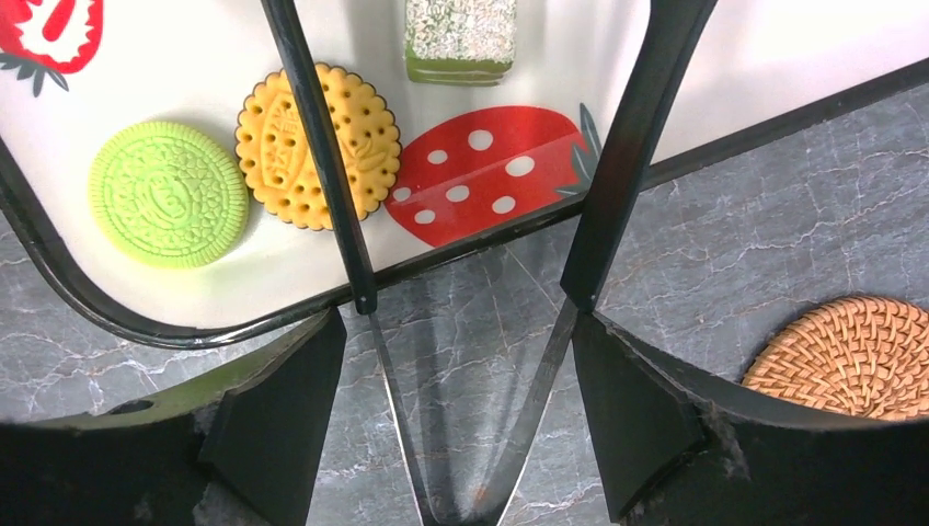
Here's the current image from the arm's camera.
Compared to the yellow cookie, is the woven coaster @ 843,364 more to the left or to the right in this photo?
Right
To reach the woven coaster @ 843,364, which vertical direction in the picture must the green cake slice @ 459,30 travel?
Down
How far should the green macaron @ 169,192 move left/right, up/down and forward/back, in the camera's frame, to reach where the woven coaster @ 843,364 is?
Right by 23.2 centimeters, down by 5.9 centimeters, forward by 3.8 centimeters
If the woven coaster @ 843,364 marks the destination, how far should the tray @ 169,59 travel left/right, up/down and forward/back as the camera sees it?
Right by 23.1 centimeters, down by 9.9 centimeters, forward by 3.9 centimeters
